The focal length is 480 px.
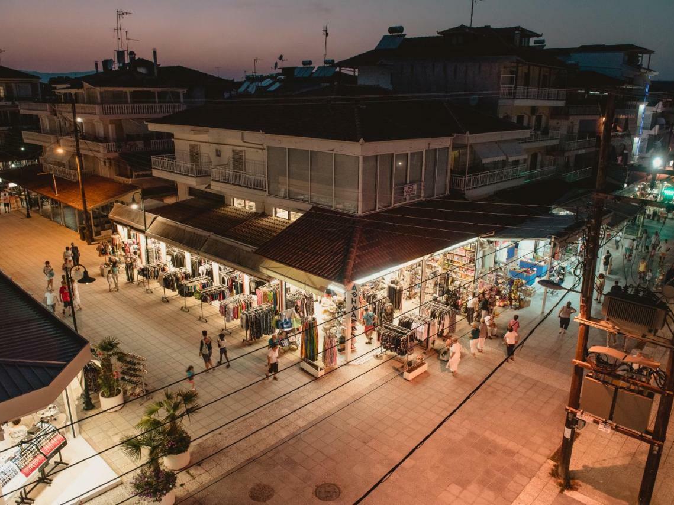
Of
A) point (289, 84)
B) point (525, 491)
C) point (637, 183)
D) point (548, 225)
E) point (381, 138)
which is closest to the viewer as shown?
point (525, 491)

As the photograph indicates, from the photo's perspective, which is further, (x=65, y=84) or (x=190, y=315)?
(x=65, y=84)

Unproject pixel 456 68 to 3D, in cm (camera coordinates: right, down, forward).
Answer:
(740, -1136, 2941)

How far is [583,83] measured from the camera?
36.3 m

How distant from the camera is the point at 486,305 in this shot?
64.9 ft

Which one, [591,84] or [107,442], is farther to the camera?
[591,84]

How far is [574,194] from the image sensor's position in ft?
86.8

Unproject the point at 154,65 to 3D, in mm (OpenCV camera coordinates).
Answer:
(-16595, -16973, 44016)

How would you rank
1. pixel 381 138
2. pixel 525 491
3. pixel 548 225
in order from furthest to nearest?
1. pixel 548 225
2. pixel 381 138
3. pixel 525 491

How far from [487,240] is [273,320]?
9.67 m

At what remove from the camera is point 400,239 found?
1838cm

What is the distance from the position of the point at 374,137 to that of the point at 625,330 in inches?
436

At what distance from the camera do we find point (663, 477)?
11.8 m

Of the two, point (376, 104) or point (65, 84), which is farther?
point (65, 84)

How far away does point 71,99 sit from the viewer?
36228mm

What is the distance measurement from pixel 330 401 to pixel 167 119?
19.4 metres

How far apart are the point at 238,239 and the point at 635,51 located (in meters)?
42.6

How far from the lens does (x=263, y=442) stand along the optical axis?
1314 cm

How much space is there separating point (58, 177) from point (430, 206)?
29.9m

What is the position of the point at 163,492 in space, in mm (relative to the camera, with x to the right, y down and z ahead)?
(-3677, 5108, 10280)

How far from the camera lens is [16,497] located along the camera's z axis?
35.7 ft

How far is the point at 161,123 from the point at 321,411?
753 inches

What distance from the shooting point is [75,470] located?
11960 millimetres
